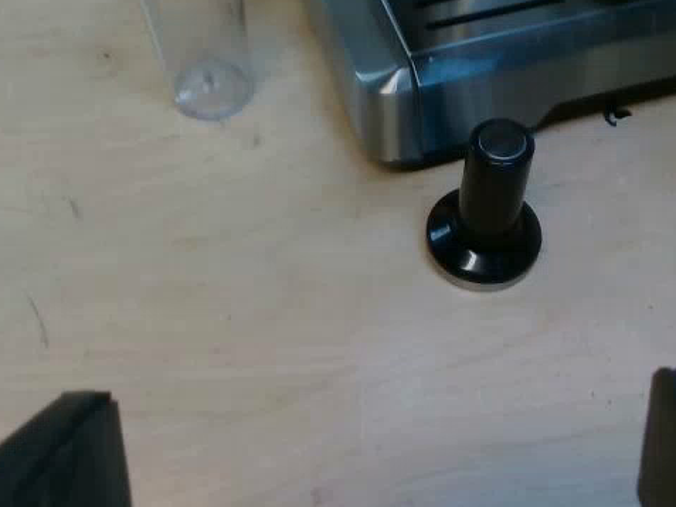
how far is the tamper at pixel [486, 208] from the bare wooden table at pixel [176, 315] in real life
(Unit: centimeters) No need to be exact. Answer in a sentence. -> The tamper at pixel [486, 208] lies at a distance from the bare wooden table at pixel [176, 315] of about 14 centimetres.
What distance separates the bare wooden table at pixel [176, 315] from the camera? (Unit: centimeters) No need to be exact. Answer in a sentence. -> The z-distance from the camera to the bare wooden table at pixel [176, 315] is 36 centimetres.
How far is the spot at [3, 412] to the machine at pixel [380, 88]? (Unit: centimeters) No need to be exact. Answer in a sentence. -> The distance of the spot at [3, 412] from the machine at pixel [380, 88] is about 20 centimetres.
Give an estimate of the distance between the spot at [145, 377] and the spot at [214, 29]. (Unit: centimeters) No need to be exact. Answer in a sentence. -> As the crow flies, the spot at [145, 377] to the spot at [214, 29] is 16 centimetres.
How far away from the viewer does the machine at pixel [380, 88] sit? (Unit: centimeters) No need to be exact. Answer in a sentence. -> Looking through the camera, the machine at pixel [380, 88] is about 36 centimetres away.
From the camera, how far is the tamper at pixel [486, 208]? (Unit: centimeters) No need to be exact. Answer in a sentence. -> The distance from the camera to the tamper at pixel [486, 208] is 34 centimetres.
